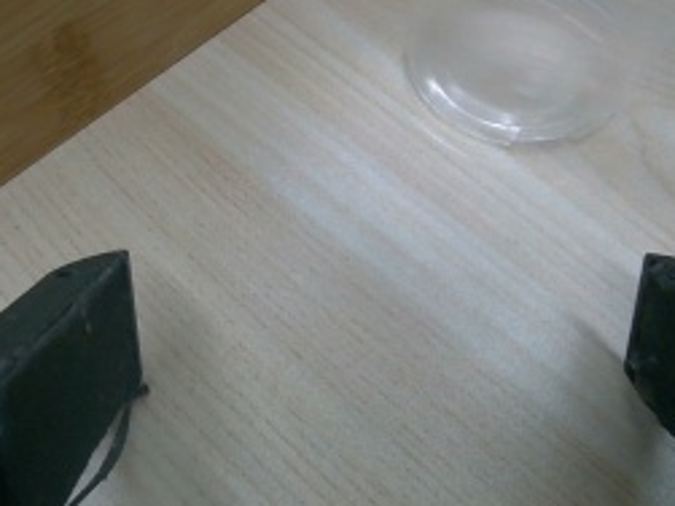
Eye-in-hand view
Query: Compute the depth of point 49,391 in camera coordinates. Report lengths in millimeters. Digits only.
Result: 64
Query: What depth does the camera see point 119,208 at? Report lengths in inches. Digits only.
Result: 4.6
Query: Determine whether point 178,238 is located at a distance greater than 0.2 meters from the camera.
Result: No.
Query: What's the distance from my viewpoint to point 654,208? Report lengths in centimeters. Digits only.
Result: 11.8
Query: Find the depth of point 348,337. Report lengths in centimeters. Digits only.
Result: 10.5
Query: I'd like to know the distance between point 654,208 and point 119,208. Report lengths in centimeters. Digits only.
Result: 10.8
